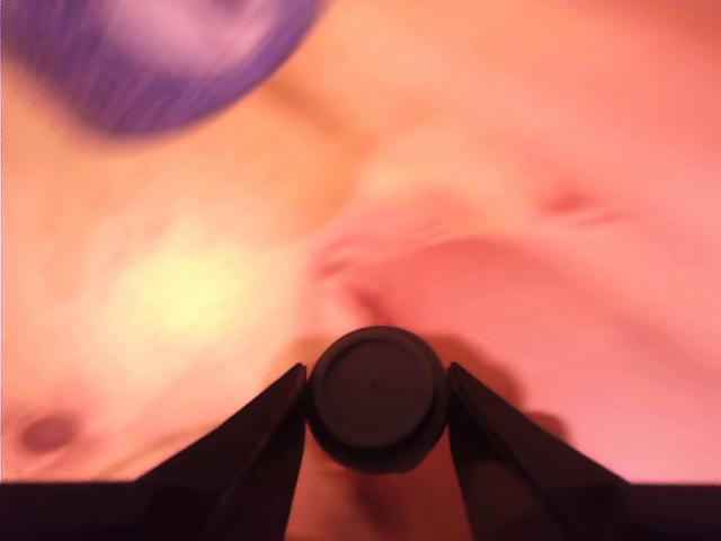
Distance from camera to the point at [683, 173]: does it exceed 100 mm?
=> yes
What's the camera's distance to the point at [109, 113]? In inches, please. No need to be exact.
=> 11 in
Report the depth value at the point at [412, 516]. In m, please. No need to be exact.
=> 0.17 m
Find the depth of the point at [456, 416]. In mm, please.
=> 115 mm
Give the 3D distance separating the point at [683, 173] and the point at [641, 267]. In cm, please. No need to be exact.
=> 5 cm
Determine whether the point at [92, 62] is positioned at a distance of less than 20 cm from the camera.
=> no
